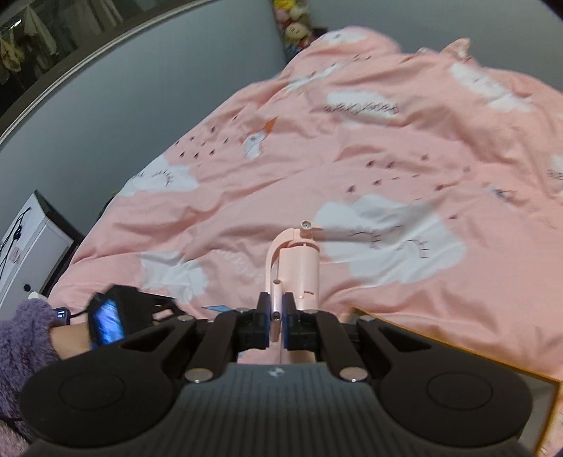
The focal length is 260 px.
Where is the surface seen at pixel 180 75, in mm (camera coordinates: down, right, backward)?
(-975, -596, -1323)

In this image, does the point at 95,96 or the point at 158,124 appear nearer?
the point at 95,96

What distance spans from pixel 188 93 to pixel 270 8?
1043 millimetres

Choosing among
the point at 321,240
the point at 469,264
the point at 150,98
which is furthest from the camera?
the point at 150,98

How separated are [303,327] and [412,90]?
625mm

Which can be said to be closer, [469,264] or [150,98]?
[469,264]

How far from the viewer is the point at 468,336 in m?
0.25

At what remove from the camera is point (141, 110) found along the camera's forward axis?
1.24 meters

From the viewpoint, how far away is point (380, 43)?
2.344 feet

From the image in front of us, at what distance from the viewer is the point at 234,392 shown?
0.164 ft

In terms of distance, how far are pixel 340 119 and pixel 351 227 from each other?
1.017 feet

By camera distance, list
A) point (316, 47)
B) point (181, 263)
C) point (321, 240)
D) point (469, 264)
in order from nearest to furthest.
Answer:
point (469, 264)
point (321, 240)
point (181, 263)
point (316, 47)

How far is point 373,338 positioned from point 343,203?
1.215 feet

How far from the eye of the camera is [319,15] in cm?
151.4

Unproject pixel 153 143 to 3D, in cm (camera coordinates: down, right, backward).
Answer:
(-54.6, -75.0, -139.8)

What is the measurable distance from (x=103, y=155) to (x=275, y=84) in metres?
1.07

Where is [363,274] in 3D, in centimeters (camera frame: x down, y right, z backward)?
(6.0, 12.8, -37.7)

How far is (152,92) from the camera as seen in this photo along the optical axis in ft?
4.05

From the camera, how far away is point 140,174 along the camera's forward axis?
1.934 feet

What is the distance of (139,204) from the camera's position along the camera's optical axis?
49.0 cm

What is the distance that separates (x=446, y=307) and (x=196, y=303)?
389mm

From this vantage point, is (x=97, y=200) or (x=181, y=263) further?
(x=97, y=200)

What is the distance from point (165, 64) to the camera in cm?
120.6
